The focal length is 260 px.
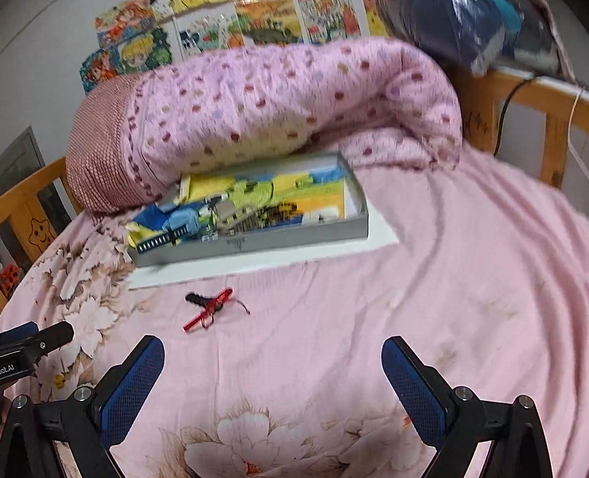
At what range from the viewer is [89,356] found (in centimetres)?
21.2

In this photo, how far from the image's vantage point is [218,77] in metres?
0.447

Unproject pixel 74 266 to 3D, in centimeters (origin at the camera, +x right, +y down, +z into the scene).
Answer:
(-42.6, 4.3, 37.5)

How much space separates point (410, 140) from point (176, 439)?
56.6cm

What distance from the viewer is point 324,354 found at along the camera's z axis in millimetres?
198

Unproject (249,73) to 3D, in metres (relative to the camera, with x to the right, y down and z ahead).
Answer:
(-0.079, -0.327, 0.433)

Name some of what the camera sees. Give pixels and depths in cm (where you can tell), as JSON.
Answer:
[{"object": "shallow grey box", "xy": [252, 242], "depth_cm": 32.3}, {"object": "rolled pink dotted quilt", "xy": [277, 113], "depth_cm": 41.0}, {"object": "blue watch", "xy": [181, 230], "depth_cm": 34.4}, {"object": "wooden bed rail", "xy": [531, 96]}, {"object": "red string bracelet", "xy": [209, 312]}]

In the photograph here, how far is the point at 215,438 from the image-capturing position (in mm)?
145

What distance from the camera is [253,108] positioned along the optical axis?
1.349ft

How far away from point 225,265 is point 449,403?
0.299 metres

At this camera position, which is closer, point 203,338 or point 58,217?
point 203,338

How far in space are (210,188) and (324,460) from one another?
50.9 cm

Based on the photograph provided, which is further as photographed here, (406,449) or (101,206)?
(101,206)

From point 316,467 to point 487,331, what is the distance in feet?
0.565

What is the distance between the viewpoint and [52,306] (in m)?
0.279

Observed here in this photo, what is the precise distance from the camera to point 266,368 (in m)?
0.195

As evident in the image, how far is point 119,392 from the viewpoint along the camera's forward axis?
0.189ft

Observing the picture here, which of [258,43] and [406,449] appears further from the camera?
[258,43]
